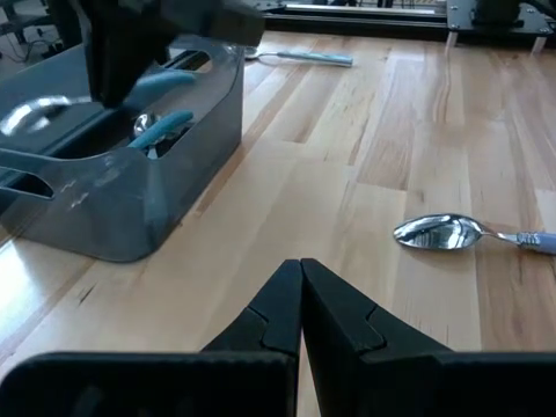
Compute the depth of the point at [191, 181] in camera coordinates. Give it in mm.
263
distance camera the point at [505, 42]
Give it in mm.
511
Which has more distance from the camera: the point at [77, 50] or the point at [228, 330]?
point at [77, 50]
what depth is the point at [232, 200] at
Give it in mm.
277
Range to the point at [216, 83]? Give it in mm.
335
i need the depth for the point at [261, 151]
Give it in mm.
329
